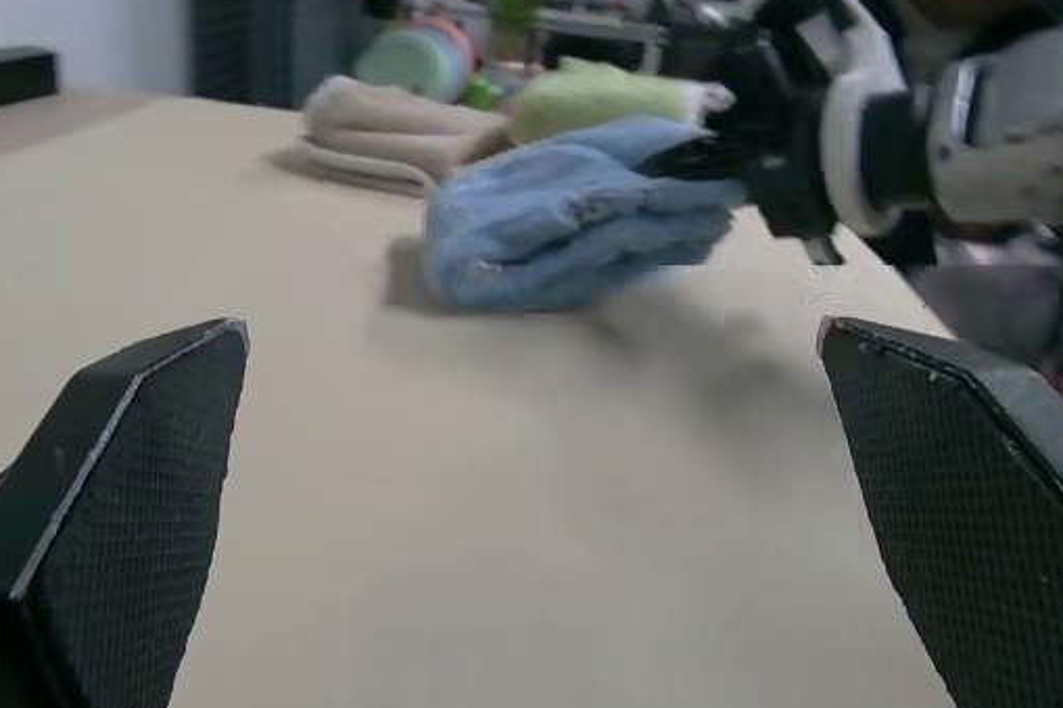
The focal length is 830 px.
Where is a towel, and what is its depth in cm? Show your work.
Position in the image: (552, 224)
Edge pixels: (424, 266), (692, 181)
Apparent size = √((692 − 424)² + (266 − 181)²) = 281 px
Actual size ≈ 12.6 cm
Depth = focal length × actual size / apparent size = 830 × 12.6 / 281 = 37.2 cm
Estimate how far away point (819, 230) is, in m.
0.34
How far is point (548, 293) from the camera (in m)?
0.38
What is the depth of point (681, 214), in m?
0.37
